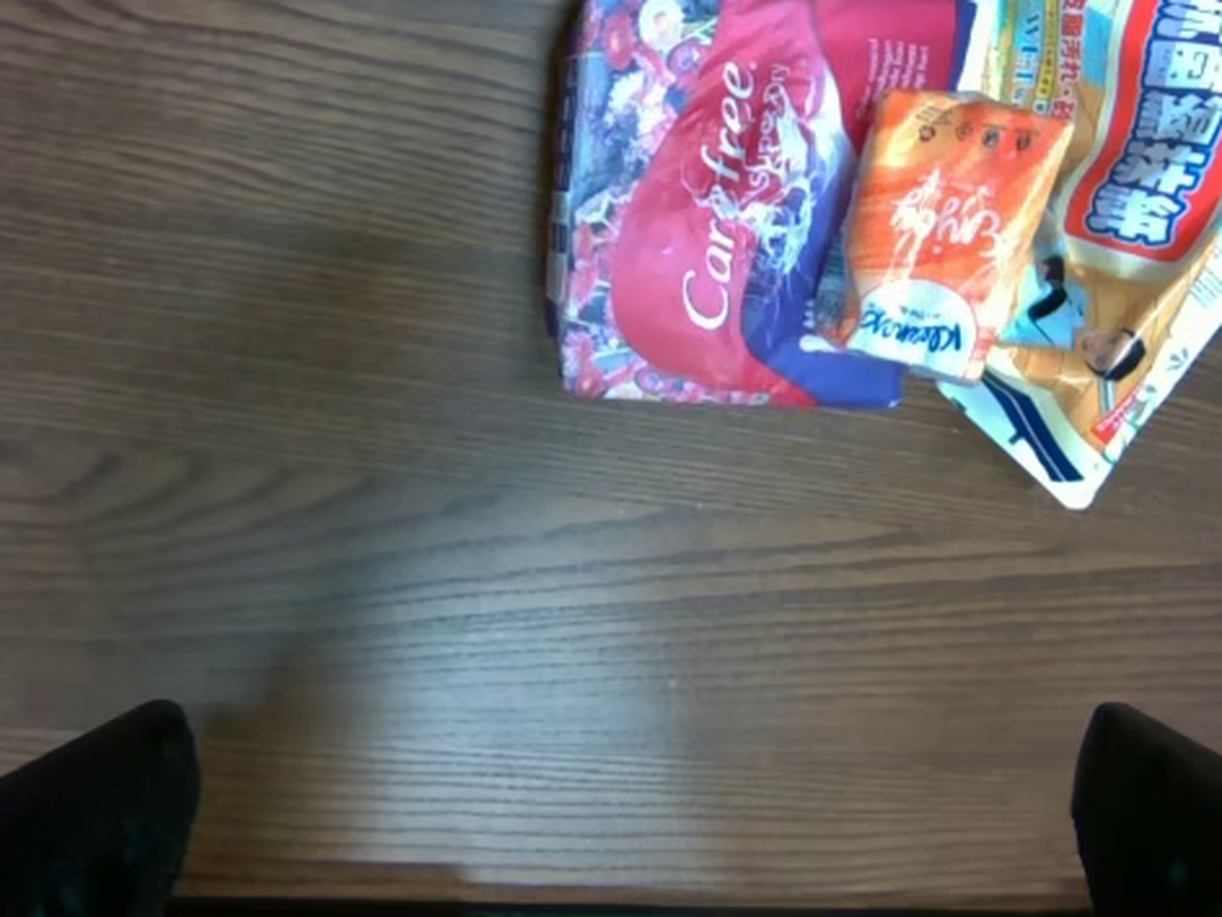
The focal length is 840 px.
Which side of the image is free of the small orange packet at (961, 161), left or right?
left
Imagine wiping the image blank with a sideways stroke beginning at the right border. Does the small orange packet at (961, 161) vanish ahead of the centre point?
yes
